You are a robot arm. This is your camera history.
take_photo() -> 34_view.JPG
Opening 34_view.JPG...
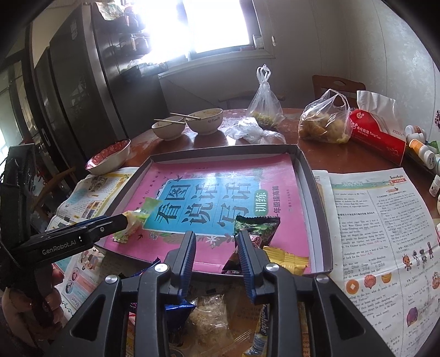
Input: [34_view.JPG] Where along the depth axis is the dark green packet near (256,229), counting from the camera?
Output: 6.5 in.
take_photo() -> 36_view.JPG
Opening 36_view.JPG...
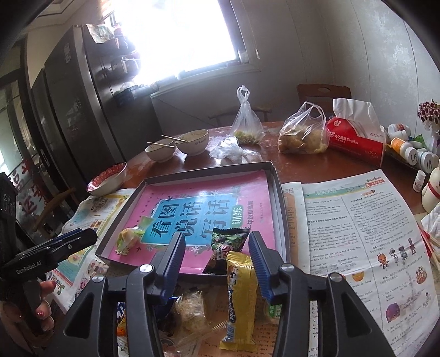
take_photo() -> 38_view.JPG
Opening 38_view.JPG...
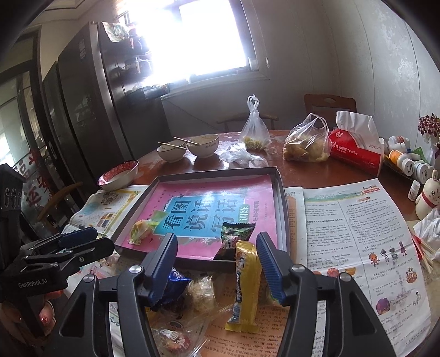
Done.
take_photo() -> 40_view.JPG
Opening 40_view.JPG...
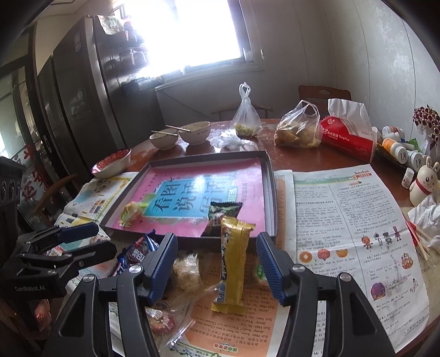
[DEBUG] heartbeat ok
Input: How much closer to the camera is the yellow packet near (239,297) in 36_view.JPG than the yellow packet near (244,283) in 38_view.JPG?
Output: 1.1 in.
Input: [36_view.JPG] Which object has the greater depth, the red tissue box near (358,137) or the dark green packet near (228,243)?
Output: The red tissue box.
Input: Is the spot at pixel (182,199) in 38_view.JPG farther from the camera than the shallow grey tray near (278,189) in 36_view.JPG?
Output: Yes.
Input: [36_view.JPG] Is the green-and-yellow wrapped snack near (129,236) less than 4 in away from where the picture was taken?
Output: No.
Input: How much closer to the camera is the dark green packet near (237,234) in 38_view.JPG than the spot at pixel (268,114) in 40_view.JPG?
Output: 37.9 in.
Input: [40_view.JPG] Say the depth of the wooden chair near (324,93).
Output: 33.7 in.
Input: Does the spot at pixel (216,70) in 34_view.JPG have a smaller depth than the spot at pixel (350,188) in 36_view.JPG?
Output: No.
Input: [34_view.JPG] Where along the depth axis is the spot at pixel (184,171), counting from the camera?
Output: 12.6 in.
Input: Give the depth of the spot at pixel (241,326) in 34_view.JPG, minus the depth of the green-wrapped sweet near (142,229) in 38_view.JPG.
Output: -6.1 in.
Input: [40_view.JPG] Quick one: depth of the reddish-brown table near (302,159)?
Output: 14.8 in.
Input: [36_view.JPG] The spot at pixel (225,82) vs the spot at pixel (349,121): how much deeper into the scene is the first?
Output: 30.7 in.
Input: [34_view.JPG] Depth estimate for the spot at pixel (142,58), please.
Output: 30.6 in.
